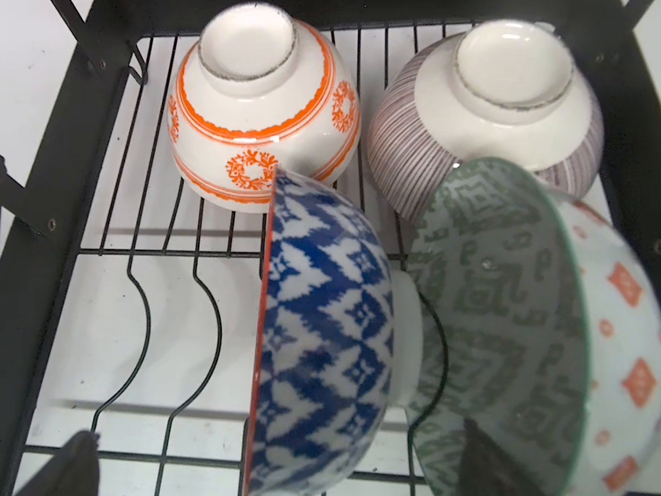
To tow the dish rack at column 107, row 213 closer to the centre of the photo, which side of it should the rope be tied to, left or right?
(a) right (b) left
a

Compared with panning right, does panning the camera left carry more or less chance of the dish rack at column 107, row 213 blocking the middle of the view?
(a) more (b) less
a

